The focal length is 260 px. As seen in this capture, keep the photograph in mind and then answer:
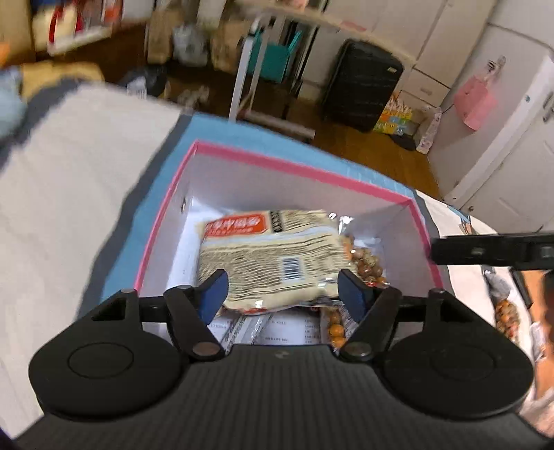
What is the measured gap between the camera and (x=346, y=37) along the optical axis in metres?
1.229

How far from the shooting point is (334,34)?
1229mm

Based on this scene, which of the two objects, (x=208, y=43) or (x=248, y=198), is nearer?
(x=248, y=198)

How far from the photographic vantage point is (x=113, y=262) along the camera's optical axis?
0.840 feet

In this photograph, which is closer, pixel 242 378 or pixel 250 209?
pixel 242 378

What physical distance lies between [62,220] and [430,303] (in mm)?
398

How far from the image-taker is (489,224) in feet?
4.274

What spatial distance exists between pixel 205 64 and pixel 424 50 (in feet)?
4.492

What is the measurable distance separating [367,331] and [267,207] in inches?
9.96

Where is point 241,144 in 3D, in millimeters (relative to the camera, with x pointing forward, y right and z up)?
(441, -67, 120)

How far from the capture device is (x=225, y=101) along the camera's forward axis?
1296 mm

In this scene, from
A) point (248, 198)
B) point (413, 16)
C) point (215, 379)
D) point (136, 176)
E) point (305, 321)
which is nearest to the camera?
point (215, 379)

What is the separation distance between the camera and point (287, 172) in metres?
0.273

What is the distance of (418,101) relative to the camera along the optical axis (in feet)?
4.926

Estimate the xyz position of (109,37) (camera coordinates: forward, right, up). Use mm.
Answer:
(600, -602, 618)

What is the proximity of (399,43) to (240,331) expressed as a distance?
172.1 cm

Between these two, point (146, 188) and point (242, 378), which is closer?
point (242, 378)

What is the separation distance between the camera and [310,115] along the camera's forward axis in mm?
1494

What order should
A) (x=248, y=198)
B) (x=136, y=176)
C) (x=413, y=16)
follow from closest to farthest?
(x=248, y=198), (x=136, y=176), (x=413, y=16)

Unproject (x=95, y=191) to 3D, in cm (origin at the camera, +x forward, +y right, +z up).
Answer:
(30.3, -26.6, 3.0)

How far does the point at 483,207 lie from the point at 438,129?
645mm

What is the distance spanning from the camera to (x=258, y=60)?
39.77 inches

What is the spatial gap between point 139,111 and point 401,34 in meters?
1.545
